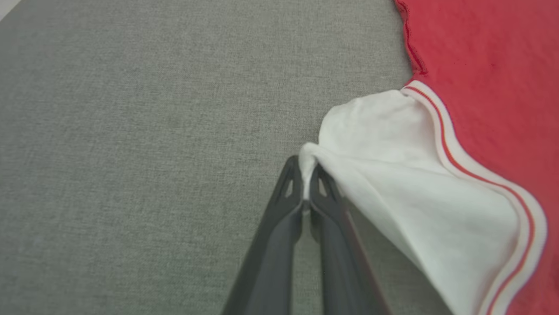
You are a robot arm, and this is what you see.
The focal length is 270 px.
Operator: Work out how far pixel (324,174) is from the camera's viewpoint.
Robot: 9.5 cm.
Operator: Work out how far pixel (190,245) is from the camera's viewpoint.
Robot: 13.5 cm.
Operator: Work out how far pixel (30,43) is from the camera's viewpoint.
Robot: 19.8 cm.
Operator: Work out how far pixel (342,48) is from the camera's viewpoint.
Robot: 18.4 cm.
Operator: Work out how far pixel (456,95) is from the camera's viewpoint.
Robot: 16.6 cm.
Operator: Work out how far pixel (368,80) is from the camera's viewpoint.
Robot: 17.2 cm.
